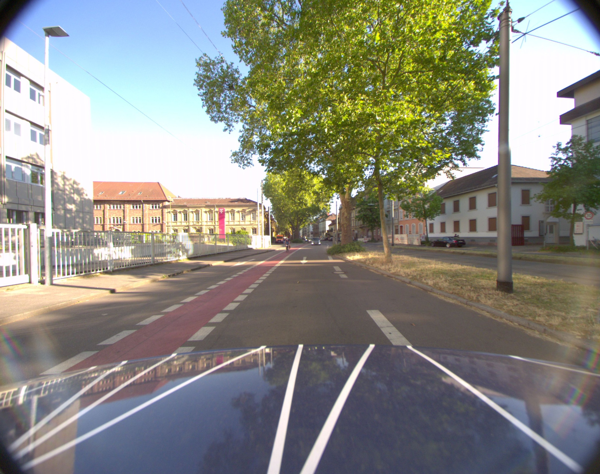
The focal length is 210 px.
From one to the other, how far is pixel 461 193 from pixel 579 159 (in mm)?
15905

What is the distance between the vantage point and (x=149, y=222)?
53.1m

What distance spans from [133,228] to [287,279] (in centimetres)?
6077

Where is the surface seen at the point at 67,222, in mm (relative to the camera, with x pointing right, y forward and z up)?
(-29672, 26800, 2123)

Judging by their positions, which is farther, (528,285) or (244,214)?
(244,214)

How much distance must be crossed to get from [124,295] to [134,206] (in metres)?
58.8

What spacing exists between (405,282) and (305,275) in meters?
4.00

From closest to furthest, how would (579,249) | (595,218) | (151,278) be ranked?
(151,278) < (579,249) < (595,218)

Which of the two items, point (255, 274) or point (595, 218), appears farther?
point (595, 218)

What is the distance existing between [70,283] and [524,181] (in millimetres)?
40260

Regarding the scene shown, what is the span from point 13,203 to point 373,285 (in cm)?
3512

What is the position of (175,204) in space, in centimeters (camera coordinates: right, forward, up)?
(-3206, 5354, 897)

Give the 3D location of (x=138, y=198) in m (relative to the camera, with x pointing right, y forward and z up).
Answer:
(-40.54, 52.59, 10.32)

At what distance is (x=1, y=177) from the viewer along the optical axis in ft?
67.3

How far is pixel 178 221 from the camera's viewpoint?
5368cm

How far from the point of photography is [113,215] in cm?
5221

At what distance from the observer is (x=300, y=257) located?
17573 mm

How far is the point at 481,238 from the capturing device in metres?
29.4

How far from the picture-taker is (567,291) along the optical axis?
537 cm

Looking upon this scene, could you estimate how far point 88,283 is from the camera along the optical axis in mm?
8017

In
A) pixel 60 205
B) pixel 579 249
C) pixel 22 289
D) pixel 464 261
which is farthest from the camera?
pixel 60 205

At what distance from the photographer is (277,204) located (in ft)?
194

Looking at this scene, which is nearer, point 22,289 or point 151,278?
point 22,289
